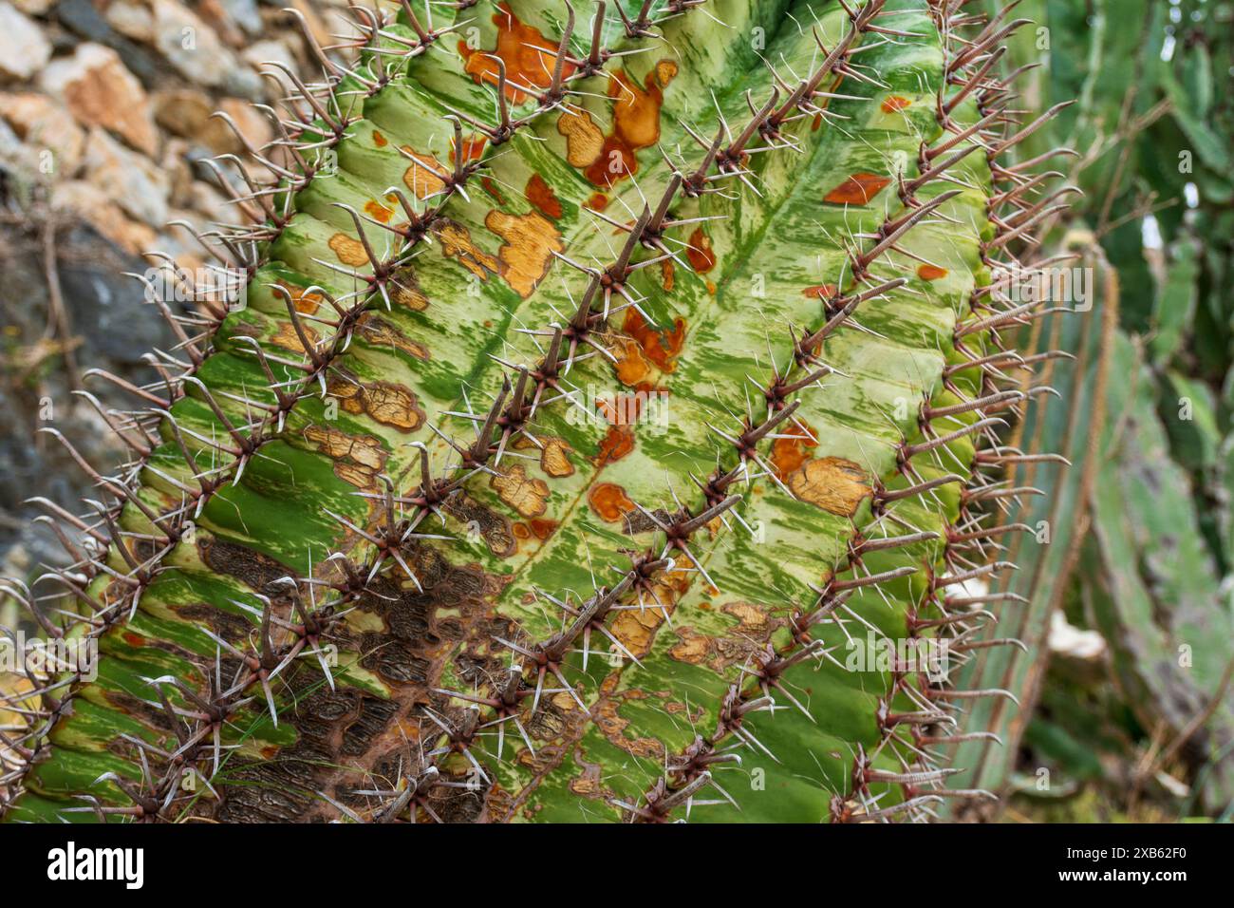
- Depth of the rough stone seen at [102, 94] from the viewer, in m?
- 0.96m
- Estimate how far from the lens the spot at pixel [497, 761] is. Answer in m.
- 0.43m
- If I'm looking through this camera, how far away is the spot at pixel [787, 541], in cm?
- 44cm
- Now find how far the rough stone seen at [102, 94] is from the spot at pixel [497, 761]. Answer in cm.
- 75cm
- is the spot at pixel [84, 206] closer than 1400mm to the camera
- yep
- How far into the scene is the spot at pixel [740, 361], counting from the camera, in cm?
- 45cm
